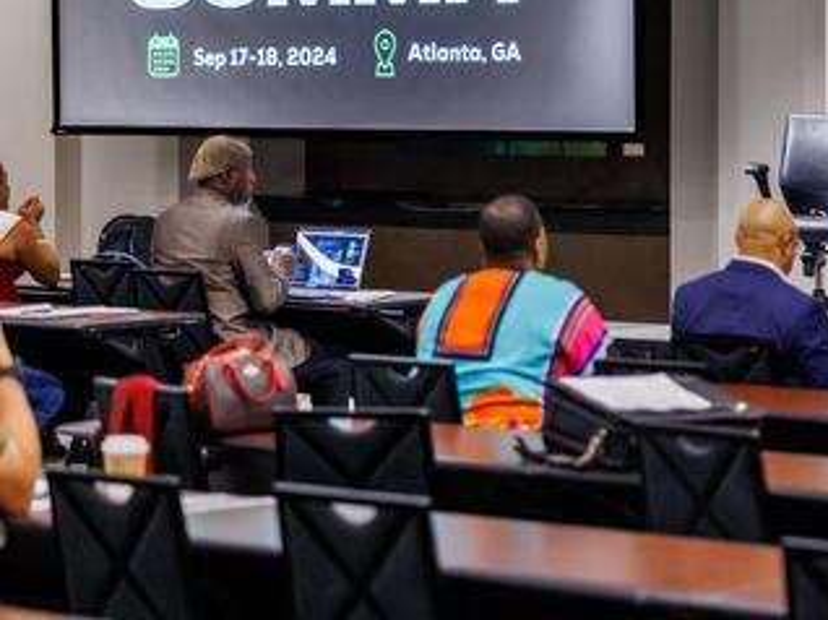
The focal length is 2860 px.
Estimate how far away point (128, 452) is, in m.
5.762
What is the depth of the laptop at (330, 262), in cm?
1169.9
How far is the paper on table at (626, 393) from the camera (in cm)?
617.2
